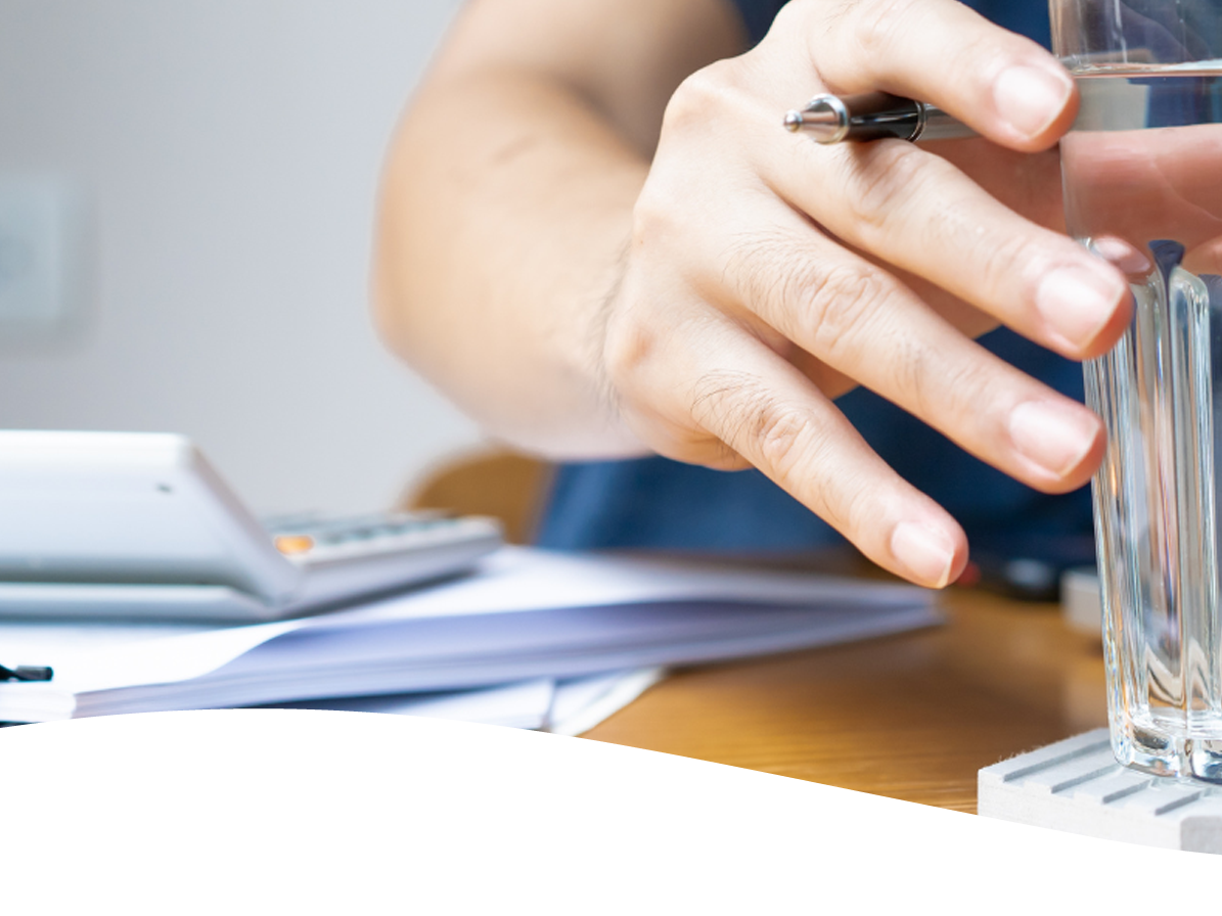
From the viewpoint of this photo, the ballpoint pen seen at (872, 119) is 17.4 inches away.
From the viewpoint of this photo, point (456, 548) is 24.1 inches away.
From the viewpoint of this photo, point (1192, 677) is 16.7 inches away.
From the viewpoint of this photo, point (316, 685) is 19.9 inches away.
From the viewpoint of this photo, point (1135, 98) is 16.0 inches away.
